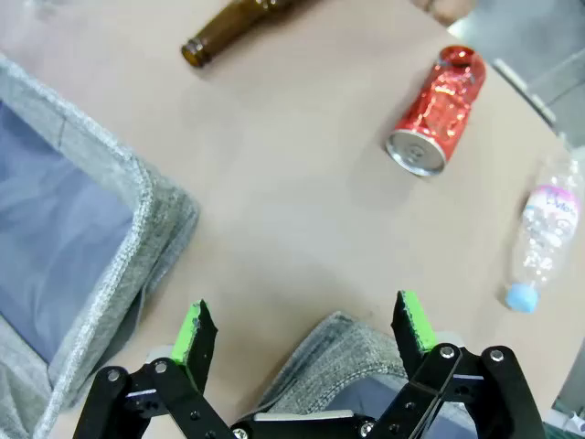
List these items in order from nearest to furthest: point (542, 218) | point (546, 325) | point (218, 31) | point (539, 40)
point (218, 31) < point (542, 218) < point (546, 325) < point (539, 40)

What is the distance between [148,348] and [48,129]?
19.7cm

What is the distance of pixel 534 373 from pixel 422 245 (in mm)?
215

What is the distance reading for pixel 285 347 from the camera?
244 mm

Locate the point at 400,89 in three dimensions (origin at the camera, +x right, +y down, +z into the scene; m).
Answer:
(0.100, -0.126, 0.280)

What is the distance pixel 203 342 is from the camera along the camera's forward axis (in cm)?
12.7

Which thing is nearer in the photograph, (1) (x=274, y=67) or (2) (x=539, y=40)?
(1) (x=274, y=67)

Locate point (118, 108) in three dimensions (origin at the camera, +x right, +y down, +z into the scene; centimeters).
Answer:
(-14.8, -10.0, 24.5)

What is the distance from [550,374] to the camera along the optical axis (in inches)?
10.93

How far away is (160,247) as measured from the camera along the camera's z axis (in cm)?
19.4

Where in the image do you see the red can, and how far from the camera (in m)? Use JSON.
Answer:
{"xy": [438, 109], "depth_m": 0.230}

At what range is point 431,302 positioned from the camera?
26.4 cm

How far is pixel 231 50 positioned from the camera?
0.862 ft

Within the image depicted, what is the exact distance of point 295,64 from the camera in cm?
26.9

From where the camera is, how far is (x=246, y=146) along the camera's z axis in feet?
0.84

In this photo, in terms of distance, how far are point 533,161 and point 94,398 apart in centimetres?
41.1

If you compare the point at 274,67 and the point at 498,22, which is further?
the point at 498,22

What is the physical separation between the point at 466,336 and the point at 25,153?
43.1cm
